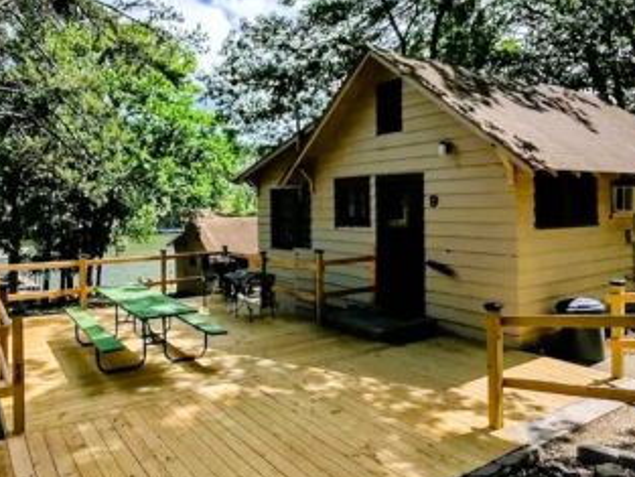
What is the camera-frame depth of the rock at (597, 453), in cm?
366.8
